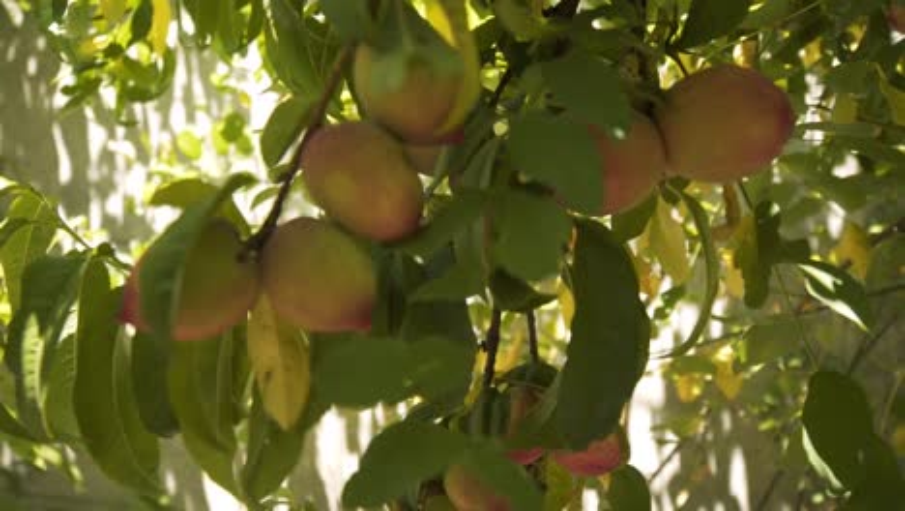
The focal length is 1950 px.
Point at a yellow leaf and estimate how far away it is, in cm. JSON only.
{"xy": [279, 364], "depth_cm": 93.0}
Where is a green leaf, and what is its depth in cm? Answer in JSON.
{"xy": [109, 390], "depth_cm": 101.9}
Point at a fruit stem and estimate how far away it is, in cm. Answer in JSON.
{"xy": [302, 146], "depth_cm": 89.6}
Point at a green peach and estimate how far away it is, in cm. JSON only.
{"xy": [205, 287], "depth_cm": 83.7}
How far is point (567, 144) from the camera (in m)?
0.865
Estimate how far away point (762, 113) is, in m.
0.974
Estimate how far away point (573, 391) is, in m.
0.930
